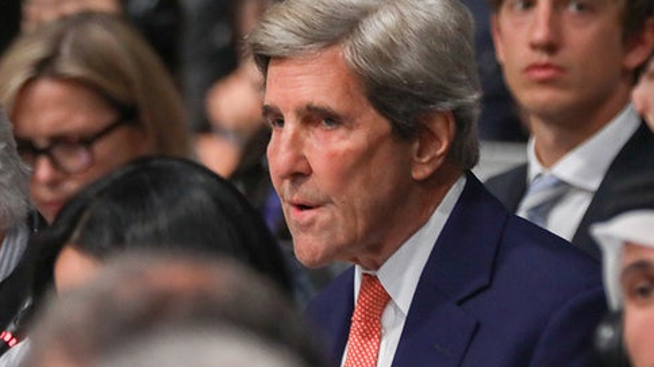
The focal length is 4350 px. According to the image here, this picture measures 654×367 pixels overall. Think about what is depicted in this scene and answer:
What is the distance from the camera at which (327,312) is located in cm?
820

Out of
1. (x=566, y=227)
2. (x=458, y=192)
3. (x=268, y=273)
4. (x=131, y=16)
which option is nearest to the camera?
(x=268, y=273)

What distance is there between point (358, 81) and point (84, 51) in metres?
2.21

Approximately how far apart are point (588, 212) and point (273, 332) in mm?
4233

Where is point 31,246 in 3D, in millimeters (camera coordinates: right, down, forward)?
(-541, 115, 7975)

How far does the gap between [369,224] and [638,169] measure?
139 cm

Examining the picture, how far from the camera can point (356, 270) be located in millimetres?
8159

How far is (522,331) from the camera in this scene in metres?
7.44

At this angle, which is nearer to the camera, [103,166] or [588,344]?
[588,344]

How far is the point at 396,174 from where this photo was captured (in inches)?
309

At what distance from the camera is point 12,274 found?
823cm

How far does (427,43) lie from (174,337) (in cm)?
333

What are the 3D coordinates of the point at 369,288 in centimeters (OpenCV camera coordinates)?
(8, 19, 796)

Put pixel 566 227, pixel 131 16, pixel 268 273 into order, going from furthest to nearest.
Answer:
1. pixel 131 16
2. pixel 566 227
3. pixel 268 273

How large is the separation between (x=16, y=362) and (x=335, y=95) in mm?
771

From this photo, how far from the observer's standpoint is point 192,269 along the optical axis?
4939 millimetres

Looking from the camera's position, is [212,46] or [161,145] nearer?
[161,145]

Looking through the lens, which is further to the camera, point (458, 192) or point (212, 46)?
point (212, 46)

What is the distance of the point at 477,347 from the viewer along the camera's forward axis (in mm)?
7502

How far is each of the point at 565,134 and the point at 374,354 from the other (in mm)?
1819

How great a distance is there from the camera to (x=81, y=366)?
15.4ft

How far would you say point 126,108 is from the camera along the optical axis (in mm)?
9923

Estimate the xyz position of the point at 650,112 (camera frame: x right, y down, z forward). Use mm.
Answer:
(753, -165, 10143)
